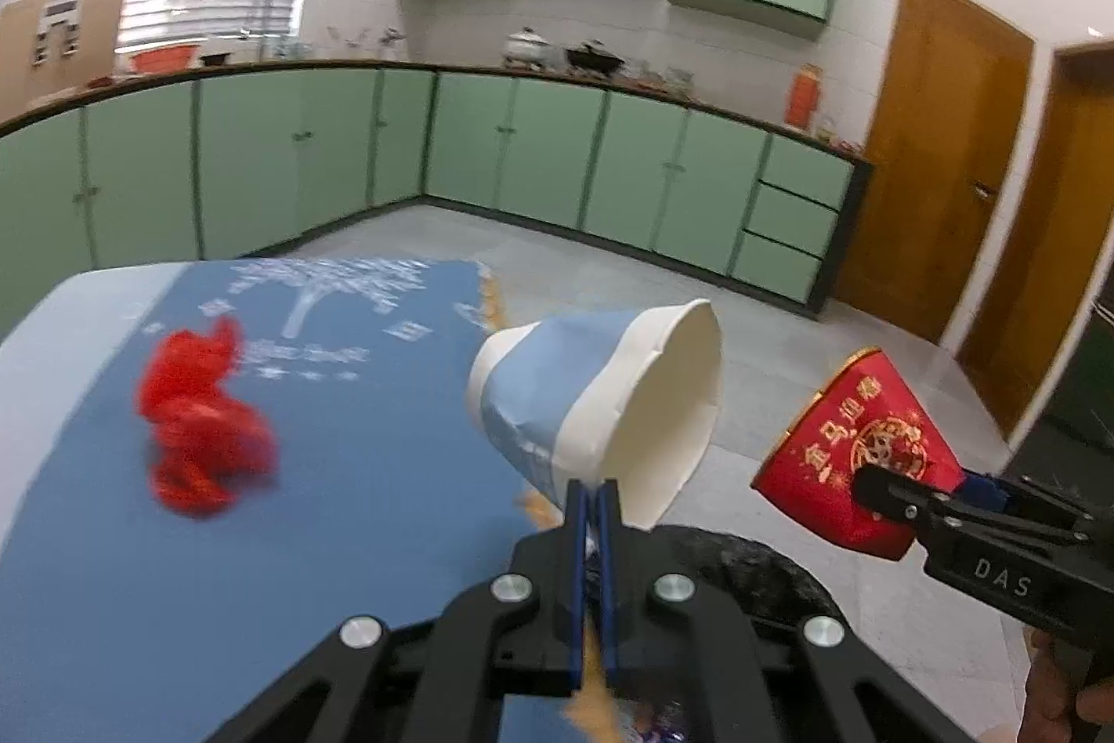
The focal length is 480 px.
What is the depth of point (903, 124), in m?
1.897
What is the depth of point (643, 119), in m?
1.899
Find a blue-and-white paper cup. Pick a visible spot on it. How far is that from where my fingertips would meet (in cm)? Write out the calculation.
Where the fingertips would meet: at (591, 505), depth ≈ 13.1 cm
Blue-and-white paper cup: at (594, 399), depth ≈ 12.5 cm
Forward = object depth − fingertip depth = 12.5 − 13.1 = -0.6 cm
Right of the fingertips ≈ 0.1 cm
Down from the fingertips ≈ -3.0 cm
Straight-line distance = √(forward² + right² + down²) = √((-0.6)² + 0.1² + (-3.0)²) = 3.1 cm
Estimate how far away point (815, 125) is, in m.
1.804
